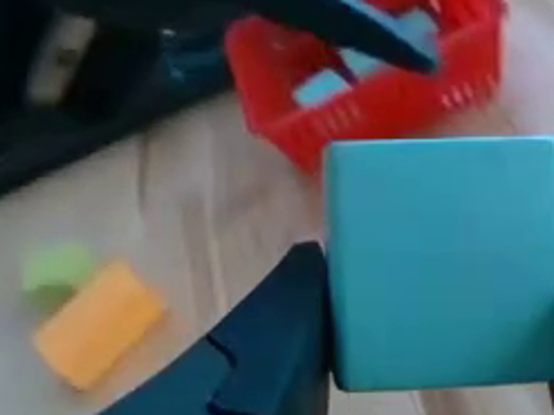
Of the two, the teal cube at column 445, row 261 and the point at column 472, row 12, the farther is the point at column 472, row 12.
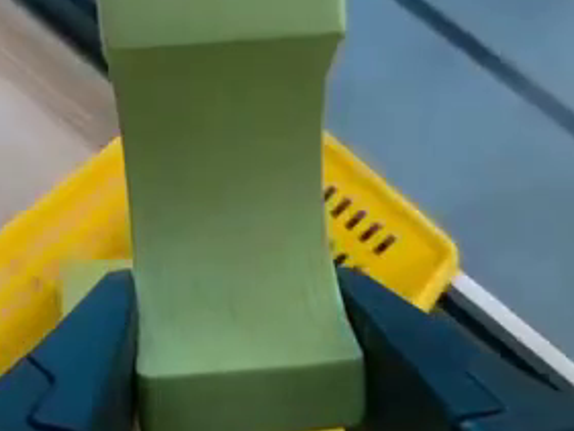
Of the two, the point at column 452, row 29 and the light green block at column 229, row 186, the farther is the point at column 452, row 29.
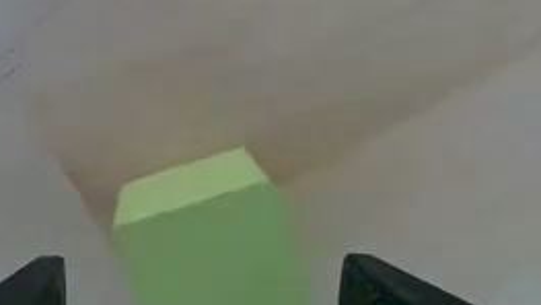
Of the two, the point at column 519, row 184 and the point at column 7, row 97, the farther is the point at column 519, row 184.
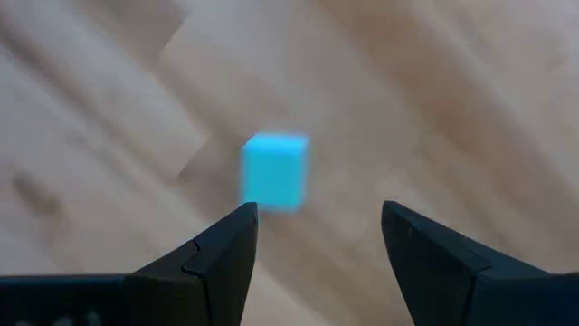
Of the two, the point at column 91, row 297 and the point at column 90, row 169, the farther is the point at column 90, row 169.
